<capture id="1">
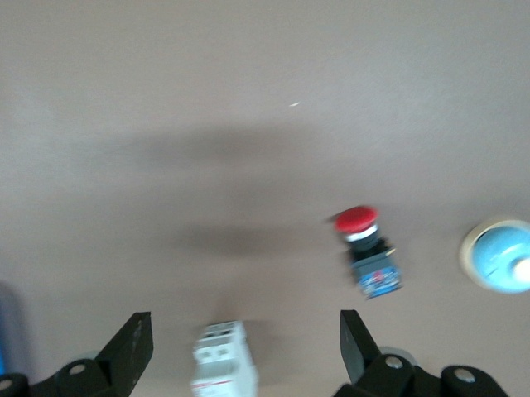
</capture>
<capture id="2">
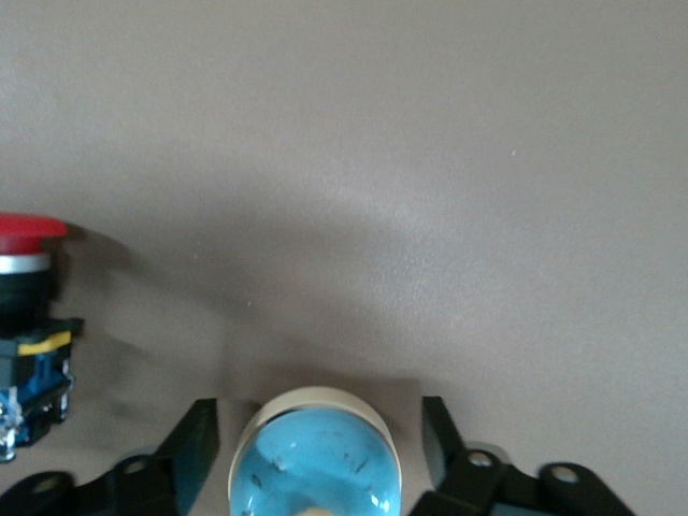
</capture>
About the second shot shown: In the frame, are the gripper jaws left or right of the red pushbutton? right
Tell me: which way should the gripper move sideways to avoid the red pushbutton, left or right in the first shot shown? left
